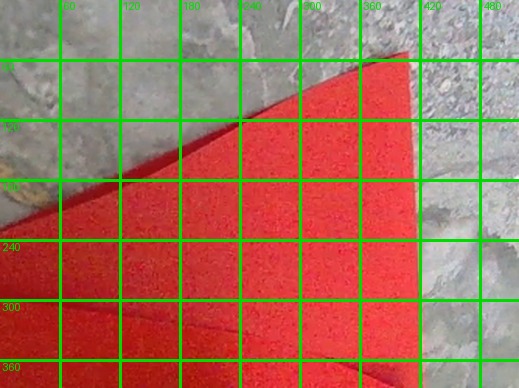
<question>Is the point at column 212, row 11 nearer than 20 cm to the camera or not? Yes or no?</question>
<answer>yes</answer>
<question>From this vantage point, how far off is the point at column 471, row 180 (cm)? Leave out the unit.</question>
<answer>12.7</answer>
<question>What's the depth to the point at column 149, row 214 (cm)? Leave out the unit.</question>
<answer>6.7</answer>
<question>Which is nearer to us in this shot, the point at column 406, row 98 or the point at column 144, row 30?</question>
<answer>point at column 144, row 30</answer>
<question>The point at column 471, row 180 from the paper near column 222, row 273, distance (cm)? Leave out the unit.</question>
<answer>7.1</answer>
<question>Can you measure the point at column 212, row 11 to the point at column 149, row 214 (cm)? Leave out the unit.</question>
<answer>2.3</answer>
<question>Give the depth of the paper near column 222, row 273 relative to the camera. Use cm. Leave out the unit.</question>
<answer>7.6</answer>
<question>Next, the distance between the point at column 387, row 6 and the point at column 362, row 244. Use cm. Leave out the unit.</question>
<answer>3.5</answer>
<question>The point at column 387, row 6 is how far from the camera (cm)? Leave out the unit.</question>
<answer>8.9</answer>
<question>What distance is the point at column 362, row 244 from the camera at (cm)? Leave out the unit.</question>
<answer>9.6</answer>
